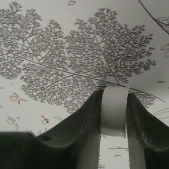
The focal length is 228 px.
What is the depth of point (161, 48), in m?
0.128
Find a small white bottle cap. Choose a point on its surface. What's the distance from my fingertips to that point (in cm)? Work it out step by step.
Where the fingertips would meet: at (113, 96), depth ~ 14.9 cm
Small white bottle cap: at (115, 112), depth ~ 13.7 cm
Forward = object depth - fingertip depth = 13.7 - 14.9 = -1.2 cm
Right of the fingertips ~ 0.1 cm
Down from the fingertips ~ 0.8 cm
Straight-line distance = sqrt(forward**2 + right**2 + down**2) = sqrt((-1.2)**2 + 0.1**2 + 0.8**2) = 1.4 cm
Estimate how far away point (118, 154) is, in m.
0.190
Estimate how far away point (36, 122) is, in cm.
17.9
